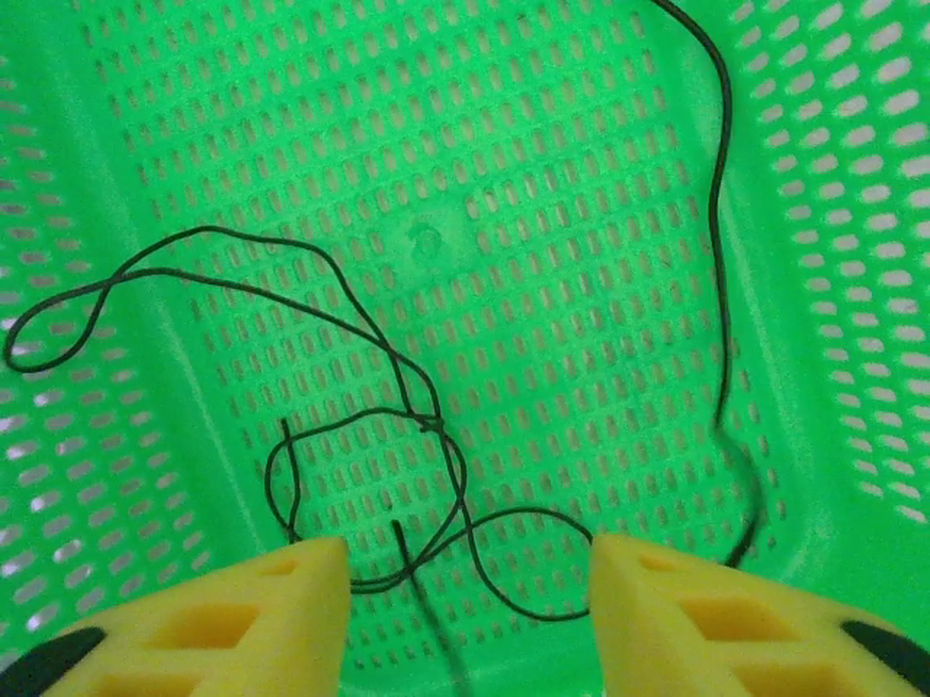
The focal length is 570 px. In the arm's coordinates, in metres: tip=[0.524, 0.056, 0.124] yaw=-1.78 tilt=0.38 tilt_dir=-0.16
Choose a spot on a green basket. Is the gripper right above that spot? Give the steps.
Green basket: at (499, 160)
Spot straight below the gripper: (472, 432)
Gap right in the image ~ 0.010 m
Gap up in the image ~ 0.089 m
Image right, in the arm's axes = (cos(yaw), sin(yaw)) = (cos(-1.78), sin(-1.78)) = (-0.208, -0.978)
Image up, in the arm's axes = (-sin(yaw), cos(yaw)) = (0.978, -0.208)
Move = gap right * image right + gap up * image up = 0.010 * (-0.208, -0.978) + 0.089 * (0.978, -0.208) = (0.085, -0.028) m
Target = tip + move = (0.524, 0.056) + (0.085, -0.028) = (0.609, 0.028) m
Length of the move = sqrt(0.085**2 + (-0.028)**2) = 0.089 m
Lined up (within 0.02 m)? 0.089 >= 0.02, so no
